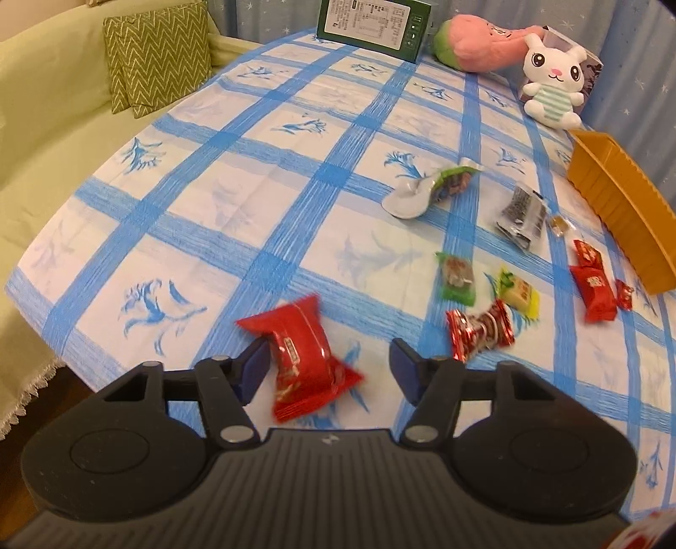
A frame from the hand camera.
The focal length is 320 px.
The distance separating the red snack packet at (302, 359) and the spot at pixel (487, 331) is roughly 4.8 inches.
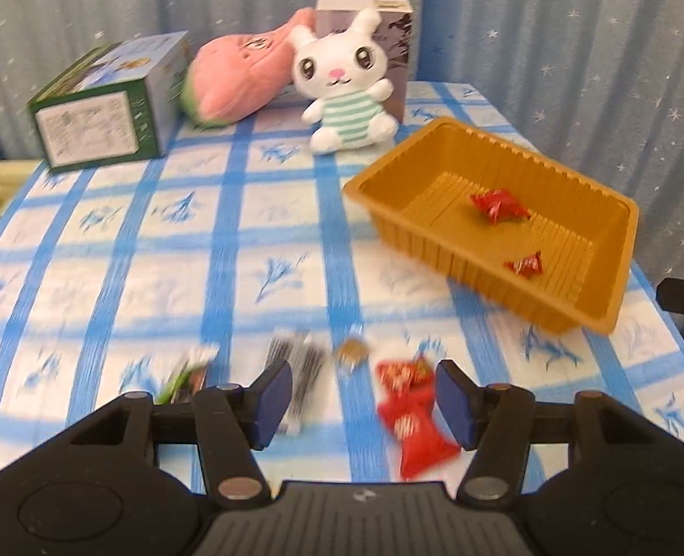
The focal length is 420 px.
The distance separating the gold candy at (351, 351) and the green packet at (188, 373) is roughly 5.2 inches.
